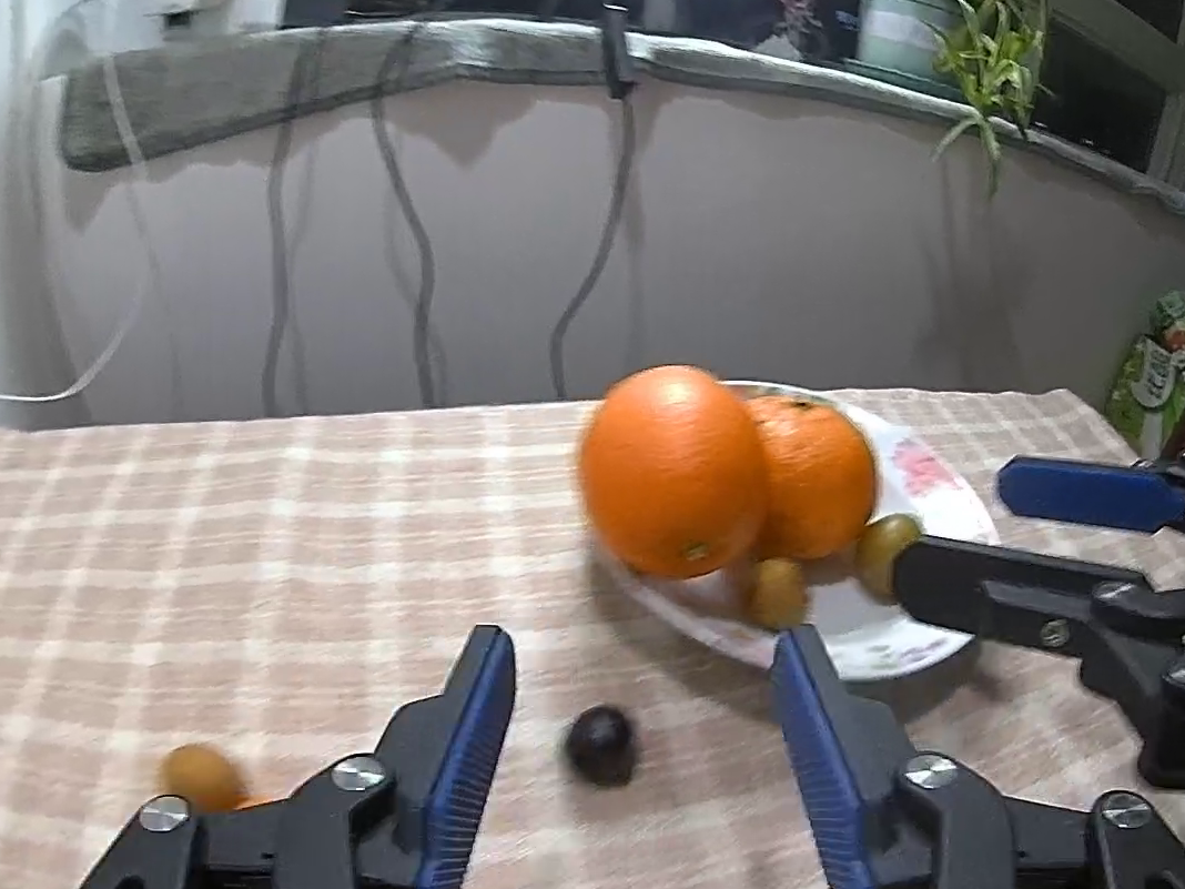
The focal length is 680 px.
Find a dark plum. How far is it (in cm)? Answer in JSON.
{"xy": [601, 743], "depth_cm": 18.9}
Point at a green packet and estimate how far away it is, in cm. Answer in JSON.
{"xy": [1164, 369], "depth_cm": 68.7}
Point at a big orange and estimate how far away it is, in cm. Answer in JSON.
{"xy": [670, 468], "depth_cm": 20.2}
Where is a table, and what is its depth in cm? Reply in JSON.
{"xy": [213, 529], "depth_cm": 25.2}
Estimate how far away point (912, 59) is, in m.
0.52
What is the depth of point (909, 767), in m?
0.07
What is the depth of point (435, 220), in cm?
45.9
